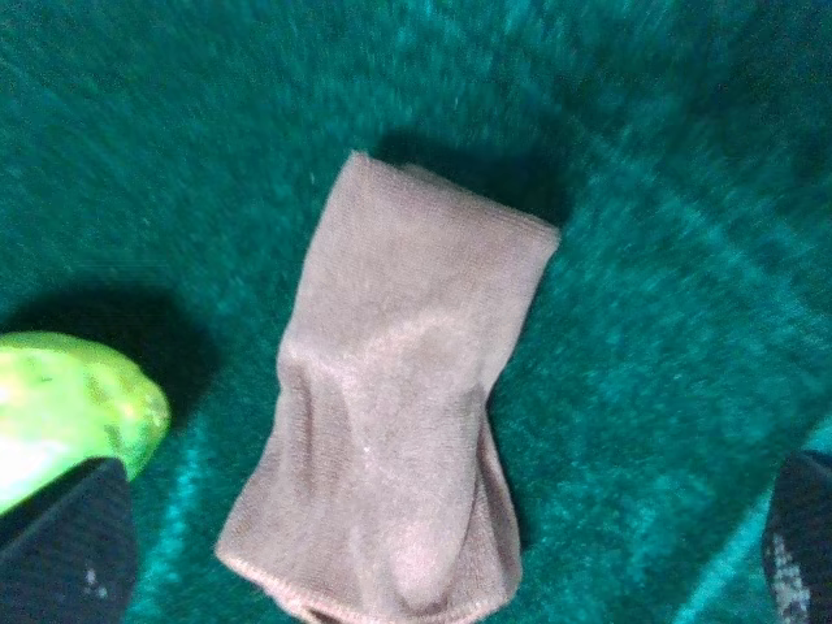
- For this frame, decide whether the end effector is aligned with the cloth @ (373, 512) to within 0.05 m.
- No
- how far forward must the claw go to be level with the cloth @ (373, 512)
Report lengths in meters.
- 0.13 m
